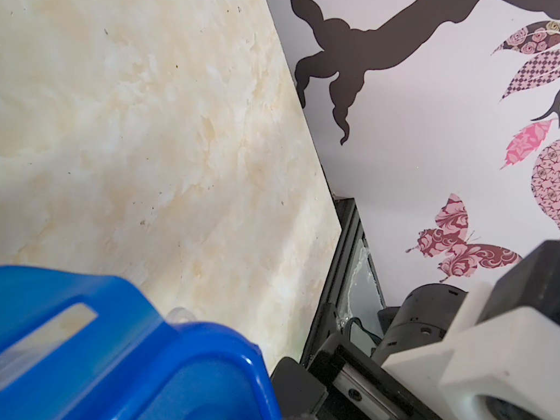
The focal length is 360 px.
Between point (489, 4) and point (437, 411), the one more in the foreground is point (437, 411).
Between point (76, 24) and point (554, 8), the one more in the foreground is point (76, 24).
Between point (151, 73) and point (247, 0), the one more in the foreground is point (151, 73).
